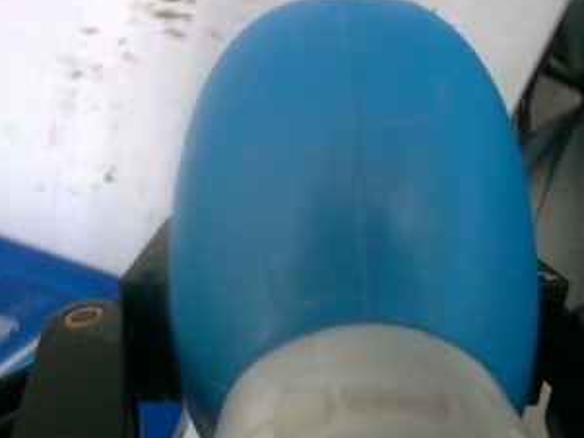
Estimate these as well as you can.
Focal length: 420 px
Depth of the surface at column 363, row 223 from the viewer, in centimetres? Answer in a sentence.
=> Looking through the camera, the surface at column 363, row 223 is about 6.3 centimetres away.
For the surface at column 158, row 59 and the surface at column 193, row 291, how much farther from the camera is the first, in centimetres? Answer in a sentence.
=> The surface at column 158, row 59 is more remote from the camera than the surface at column 193, row 291 by 21.4 centimetres.
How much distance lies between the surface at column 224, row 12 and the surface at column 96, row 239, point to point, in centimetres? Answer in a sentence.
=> A straight line from the surface at column 224, row 12 to the surface at column 96, row 239 would be 19.7 centimetres long.
